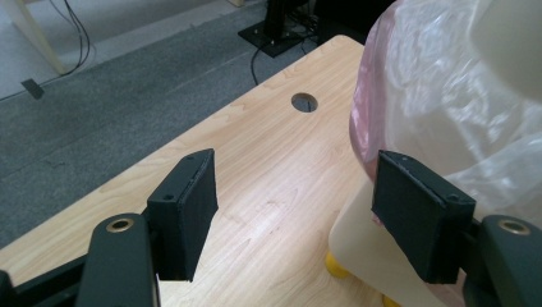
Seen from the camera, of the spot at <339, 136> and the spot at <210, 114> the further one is the spot at <210, 114>.
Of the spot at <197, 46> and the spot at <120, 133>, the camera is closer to the spot at <120, 133>.
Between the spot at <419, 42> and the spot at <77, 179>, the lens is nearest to the spot at <419, 42>.
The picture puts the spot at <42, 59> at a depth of 4.6 ft.
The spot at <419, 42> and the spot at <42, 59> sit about 6.0 ft from each other.
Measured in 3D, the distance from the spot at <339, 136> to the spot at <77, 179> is 3.5 ft.
